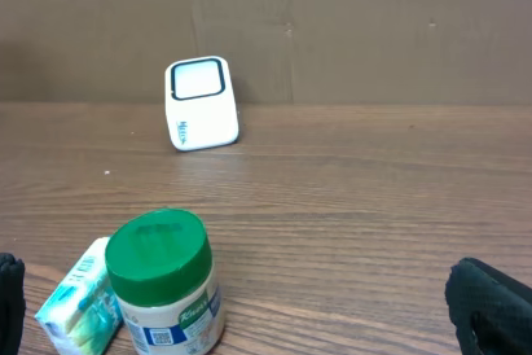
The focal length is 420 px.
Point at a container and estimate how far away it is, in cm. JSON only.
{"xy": [158, 250], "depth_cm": 26.0}
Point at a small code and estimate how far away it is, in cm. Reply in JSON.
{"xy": [162, 334], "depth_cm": 25.7}
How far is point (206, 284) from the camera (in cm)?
26.2
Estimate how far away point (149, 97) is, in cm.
74.3
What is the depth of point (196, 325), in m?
0.261
